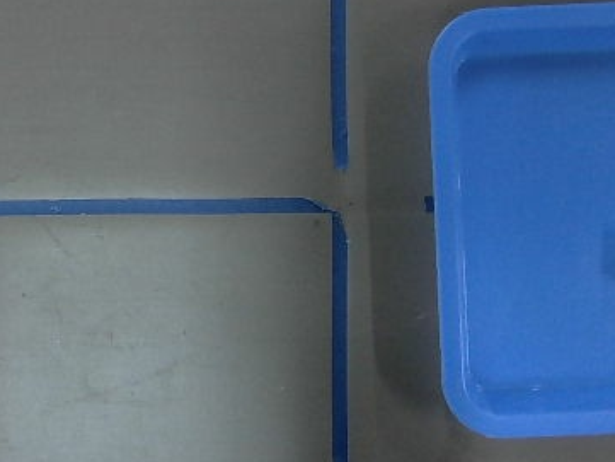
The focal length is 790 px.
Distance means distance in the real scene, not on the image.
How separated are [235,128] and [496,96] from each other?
171 mm

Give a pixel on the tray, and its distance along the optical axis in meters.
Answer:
(445,297), 0.501 meters

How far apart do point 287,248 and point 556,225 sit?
17.6 cm

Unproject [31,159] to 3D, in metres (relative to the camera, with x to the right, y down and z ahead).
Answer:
(-0.183, -0.047, 0.506)

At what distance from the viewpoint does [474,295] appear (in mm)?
535

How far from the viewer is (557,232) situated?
537 millimetres

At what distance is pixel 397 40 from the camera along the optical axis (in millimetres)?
523

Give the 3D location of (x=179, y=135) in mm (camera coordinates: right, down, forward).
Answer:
(-84, -63, 514)

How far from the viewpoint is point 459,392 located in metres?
0.506

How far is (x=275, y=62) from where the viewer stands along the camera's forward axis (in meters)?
0.517

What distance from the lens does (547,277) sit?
0.538 m

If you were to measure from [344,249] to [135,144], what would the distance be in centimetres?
15.5

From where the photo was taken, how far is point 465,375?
0.519 meters

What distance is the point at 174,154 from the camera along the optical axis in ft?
1.687

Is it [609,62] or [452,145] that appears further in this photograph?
[609,62]

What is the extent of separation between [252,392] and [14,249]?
185 millimetres
